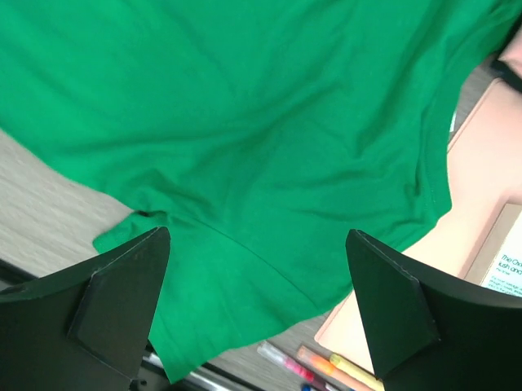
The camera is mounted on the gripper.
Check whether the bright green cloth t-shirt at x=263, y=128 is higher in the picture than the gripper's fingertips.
yes
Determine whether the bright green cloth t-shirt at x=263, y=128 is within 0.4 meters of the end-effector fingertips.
yes
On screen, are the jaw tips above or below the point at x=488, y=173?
below
